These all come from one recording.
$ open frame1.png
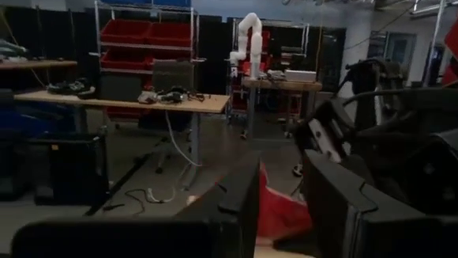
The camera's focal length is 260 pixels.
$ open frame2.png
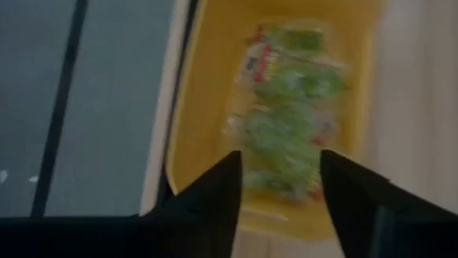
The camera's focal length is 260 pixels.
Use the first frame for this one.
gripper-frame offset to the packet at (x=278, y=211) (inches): right: 0.1, down: 1.5, forward: 0.6
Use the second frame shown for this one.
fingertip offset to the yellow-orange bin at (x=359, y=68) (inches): right: 2.1, up: 1.2, forward: 2.4
